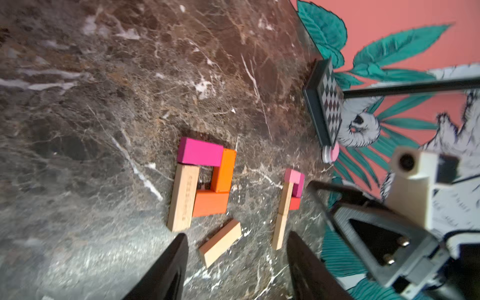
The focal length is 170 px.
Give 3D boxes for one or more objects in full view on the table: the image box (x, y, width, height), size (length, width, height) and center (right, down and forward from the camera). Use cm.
- wooden block: [211, 149, 26, 43]; [5.8, 2.9, 1.5]; [-2.7, 2.7, 25.5] cm

